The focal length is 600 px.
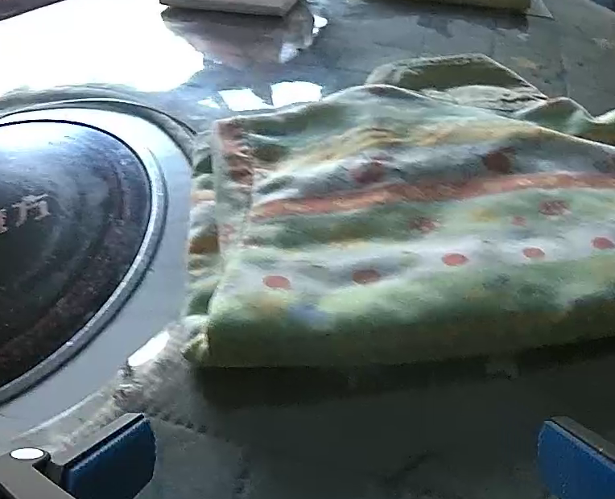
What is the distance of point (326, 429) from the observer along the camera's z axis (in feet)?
0.68

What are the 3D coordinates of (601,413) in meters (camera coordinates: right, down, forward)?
(0.113, 0.063, 0.206)

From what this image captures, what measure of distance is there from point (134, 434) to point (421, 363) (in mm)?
131

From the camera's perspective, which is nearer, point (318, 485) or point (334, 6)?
point (318, 485)

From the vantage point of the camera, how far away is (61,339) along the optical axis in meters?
0.24

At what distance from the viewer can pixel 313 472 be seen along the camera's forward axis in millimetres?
195

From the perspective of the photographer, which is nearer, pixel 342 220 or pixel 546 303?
pixel 546 303

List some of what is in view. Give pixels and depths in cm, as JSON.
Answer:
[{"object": "olive cloth", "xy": [450, 76], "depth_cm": 36.8}, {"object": "folded green patterned garment", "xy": [450, 225], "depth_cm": 25.5}]

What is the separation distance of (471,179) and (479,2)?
12.39 inches

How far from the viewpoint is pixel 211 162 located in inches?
12.39

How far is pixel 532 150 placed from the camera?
0.29m

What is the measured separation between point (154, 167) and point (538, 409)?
237mm

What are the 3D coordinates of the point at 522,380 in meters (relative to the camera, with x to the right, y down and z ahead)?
(0.083, 0.051, 0.219)

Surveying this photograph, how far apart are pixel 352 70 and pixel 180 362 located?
26.0 centimetres

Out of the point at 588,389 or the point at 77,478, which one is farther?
the point at 588,389

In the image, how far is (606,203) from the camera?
10.41 inches

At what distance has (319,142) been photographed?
0.30 m

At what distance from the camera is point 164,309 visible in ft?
0.83
